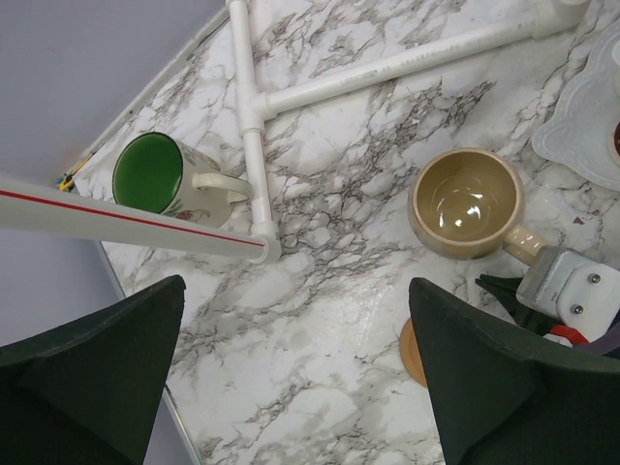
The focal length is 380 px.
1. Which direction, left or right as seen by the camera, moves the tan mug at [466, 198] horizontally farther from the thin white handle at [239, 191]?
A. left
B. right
B
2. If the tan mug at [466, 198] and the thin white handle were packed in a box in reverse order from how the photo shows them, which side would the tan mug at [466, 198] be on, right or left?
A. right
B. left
B
